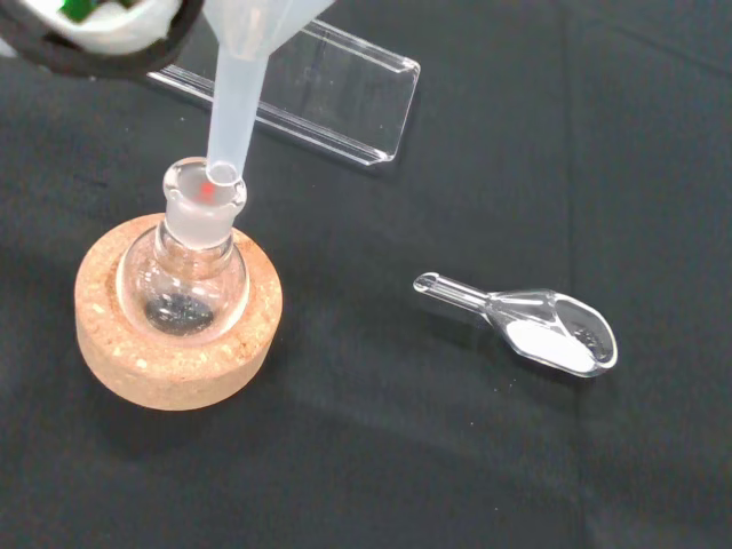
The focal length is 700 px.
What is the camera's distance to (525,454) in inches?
12.53

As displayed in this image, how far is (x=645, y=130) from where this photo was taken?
0.501 metres

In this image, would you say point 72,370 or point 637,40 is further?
point 637,40

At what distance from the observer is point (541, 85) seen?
0.492 meters

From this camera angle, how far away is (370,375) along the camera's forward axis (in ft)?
1.035

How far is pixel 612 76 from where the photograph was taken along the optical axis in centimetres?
52.9

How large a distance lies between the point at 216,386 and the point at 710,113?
45.5 cm

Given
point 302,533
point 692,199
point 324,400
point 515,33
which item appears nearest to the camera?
point 302,533

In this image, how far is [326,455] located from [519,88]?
30.6 centimetres

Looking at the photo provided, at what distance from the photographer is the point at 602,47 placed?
54.9cm

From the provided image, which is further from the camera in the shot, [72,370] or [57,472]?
[72,370]

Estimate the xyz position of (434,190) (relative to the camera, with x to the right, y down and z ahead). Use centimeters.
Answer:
(3.7, -4.9, 39.7)

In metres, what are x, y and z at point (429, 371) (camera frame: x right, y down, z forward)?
(0.028, 0.045, 0.327)

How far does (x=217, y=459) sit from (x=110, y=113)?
0.613 feet

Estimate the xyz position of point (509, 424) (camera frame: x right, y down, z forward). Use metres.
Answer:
(0.065, 0.069, 0.324)

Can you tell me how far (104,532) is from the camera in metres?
0.246

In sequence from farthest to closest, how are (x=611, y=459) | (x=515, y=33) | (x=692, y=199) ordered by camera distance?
(x=515, y=33) > (x=692, y=199) > (x=611, y=459)

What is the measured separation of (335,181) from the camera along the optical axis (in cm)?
37.7

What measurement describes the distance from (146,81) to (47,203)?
97 mm

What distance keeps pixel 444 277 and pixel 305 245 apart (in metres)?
0.070

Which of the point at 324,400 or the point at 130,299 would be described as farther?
the point at 324,400

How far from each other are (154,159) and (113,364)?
5.06 inches

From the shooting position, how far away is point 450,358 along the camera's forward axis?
335 millimetres
